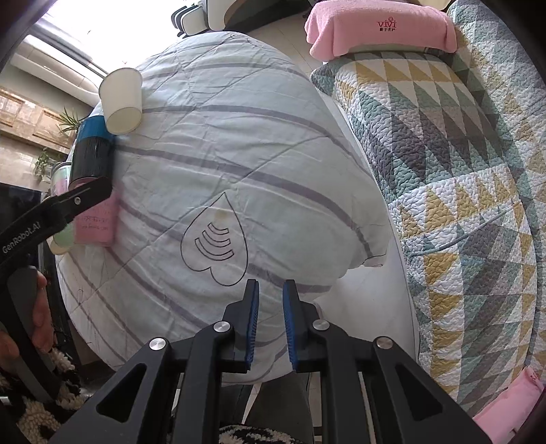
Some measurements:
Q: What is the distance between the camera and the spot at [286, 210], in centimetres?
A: about 15.5 cm
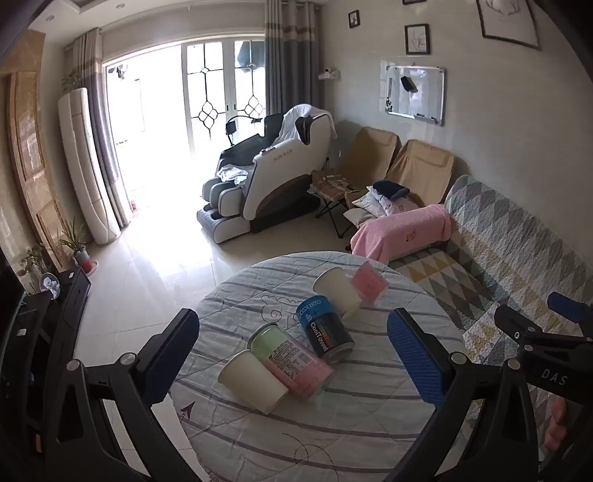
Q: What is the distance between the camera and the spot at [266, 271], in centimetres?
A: about 54.7 cm
